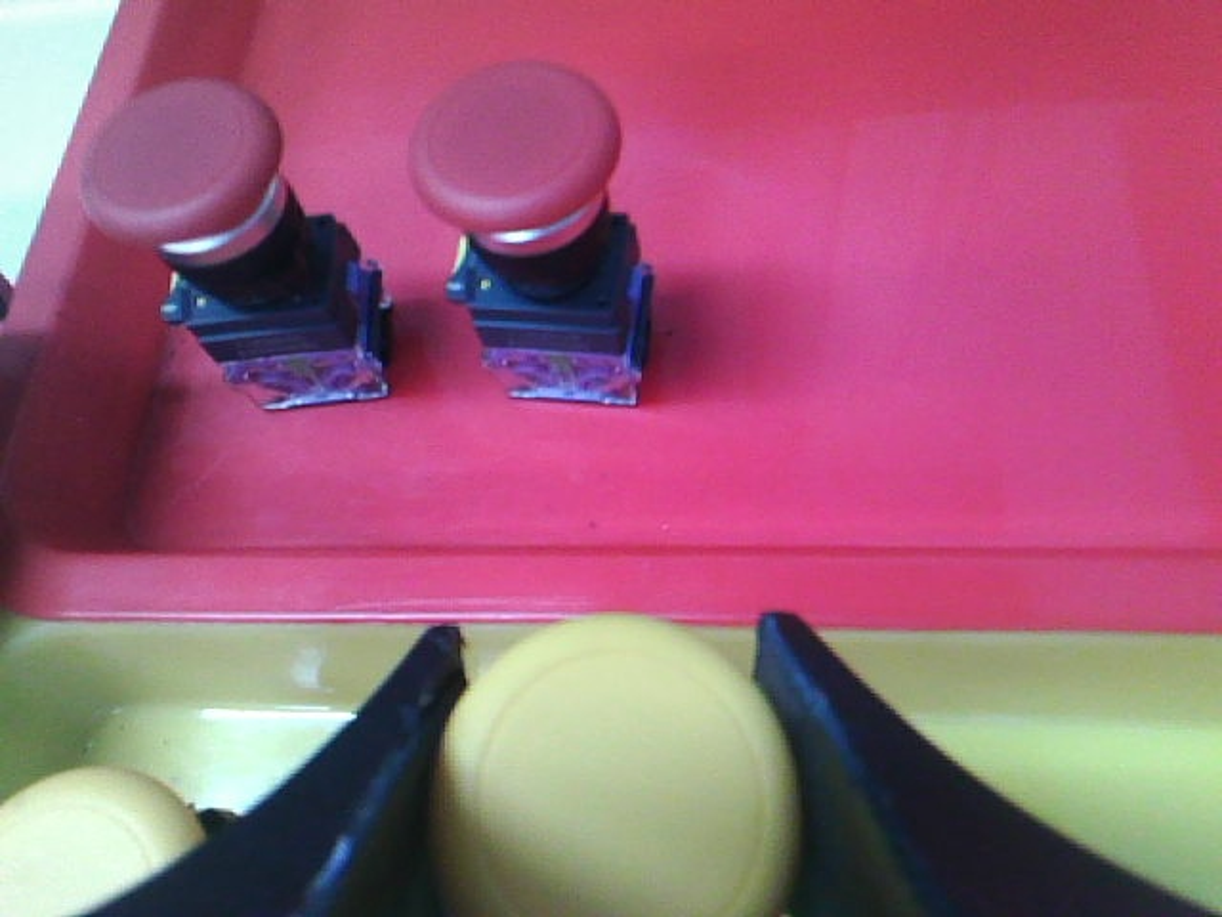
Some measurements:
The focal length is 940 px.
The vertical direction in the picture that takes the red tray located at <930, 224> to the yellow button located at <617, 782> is down.
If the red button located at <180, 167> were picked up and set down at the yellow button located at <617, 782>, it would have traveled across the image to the right.
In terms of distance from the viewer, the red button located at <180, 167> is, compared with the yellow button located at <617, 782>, farther.
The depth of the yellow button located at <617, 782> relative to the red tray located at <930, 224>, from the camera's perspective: closer.
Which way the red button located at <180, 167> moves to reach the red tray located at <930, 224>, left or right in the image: right.
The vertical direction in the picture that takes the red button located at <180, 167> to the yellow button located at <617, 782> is down.
